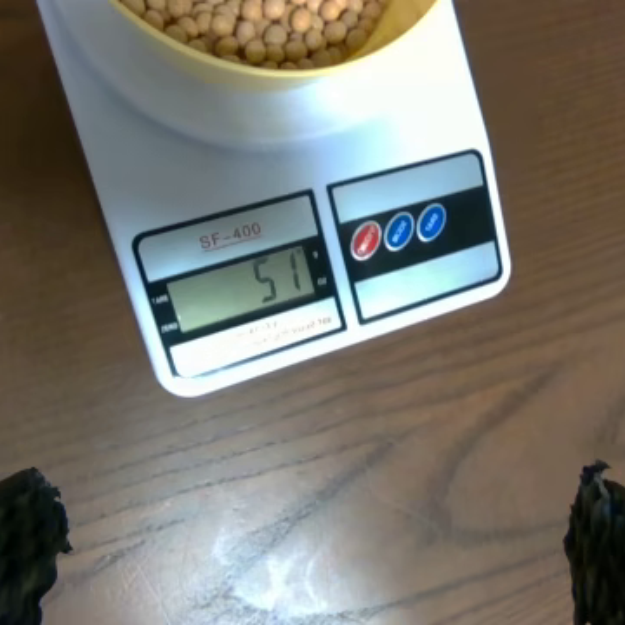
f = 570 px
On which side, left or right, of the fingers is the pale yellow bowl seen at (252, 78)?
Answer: left
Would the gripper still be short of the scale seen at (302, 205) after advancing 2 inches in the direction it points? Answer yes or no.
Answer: yes
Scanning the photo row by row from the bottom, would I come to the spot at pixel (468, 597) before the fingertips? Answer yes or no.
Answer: yes
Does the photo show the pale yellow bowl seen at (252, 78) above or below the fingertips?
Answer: above
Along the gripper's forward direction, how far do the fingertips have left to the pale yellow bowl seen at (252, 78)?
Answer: 0.090 meters
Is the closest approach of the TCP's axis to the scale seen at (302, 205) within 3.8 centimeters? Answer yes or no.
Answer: yes
